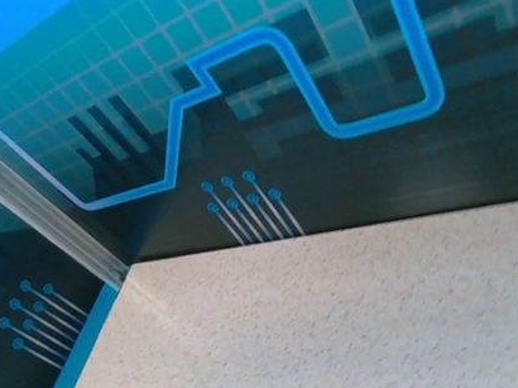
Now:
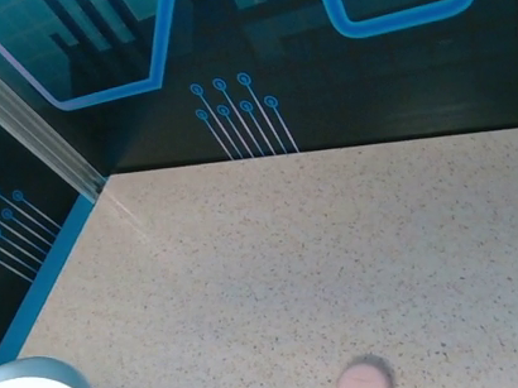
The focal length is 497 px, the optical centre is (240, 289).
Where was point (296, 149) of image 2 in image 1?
[301, 233]
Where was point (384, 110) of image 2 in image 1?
[378, 195]
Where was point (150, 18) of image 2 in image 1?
[163, 131]
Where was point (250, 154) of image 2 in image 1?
[260, 240]
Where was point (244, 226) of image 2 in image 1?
[258, 308]
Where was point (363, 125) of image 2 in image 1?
[361, 209]
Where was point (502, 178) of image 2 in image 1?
[493, 252]
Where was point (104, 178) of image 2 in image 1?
[127, 267]
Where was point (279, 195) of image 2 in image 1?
[289, 276]
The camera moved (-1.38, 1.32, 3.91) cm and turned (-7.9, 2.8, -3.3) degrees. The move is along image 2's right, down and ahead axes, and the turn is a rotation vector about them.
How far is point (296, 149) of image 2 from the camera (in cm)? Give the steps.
In image 1: (301, 233)
Lens distortion: small
Corrected for the turn = (301, 233) rotated by (7.9, -2.8, 3.3) degrees = (283, 166)
Shift in y = 166 - 149 = 17 px
Pixels from centre = 166 - 289 = -123 px
Depth = (focal length · move down - pixels from centre · move ahead) / shift = (497 · 1.32 - (-123) · 3.91) / 17 = (656.04 - (-480.93)) / 17 = 1136.97 / 17 = 66.9 cm
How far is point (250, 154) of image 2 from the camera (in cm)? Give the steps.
In image 1: (260, 240)
Lens distortion: small
Corrected for the turn = (260, 240) rotated by (7.9, -2.8, 3.3) degrees = (241, 170)
Shift in y = 170 - 154 = 16 px
Pixels from centre = 170 - 289 = -119 px
Depth = (focal length · move down - pixels from centre · move ahead) / shift = (497 · 1.32 - (-119) · 3.91) / 16 = (656.04 - (-465.29)) / 16 = 1121.33 / 16 = 70.1 cm
